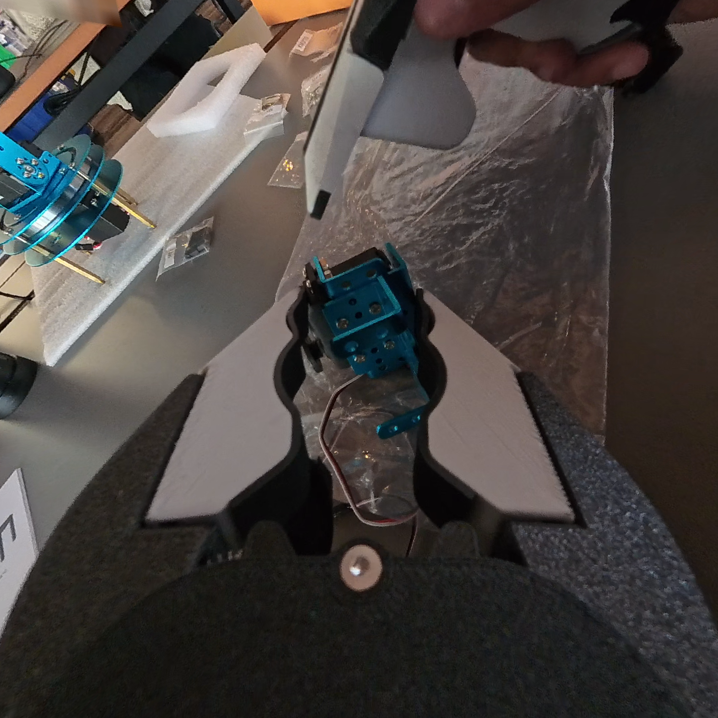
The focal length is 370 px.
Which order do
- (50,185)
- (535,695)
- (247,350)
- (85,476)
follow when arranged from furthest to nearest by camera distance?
(50,185), (85,476), (247,350), (535,695)

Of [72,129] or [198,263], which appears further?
[72,129]

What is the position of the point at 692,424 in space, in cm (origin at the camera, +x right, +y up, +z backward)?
(10.9, -2.1, -12.0)

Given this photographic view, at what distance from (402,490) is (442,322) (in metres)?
0.078

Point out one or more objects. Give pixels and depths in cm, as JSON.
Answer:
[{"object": "tabletop", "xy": [712, 270], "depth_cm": 13.1}]

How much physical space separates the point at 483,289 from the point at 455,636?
0.148 metres

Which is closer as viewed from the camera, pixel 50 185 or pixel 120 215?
pixel 50 185

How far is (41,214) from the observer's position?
275 mm

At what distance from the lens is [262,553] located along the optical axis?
0.059 m

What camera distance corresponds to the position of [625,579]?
0.056 metres

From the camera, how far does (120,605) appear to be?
0.180ft

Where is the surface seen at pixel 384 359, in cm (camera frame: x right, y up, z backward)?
(1.1, 0.1, -15.0)

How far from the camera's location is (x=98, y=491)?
0.225ft

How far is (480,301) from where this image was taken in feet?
0.555

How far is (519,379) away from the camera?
91mm

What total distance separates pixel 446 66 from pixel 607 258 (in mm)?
101

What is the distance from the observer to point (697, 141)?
0.488 ft

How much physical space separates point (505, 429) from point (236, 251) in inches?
9.89
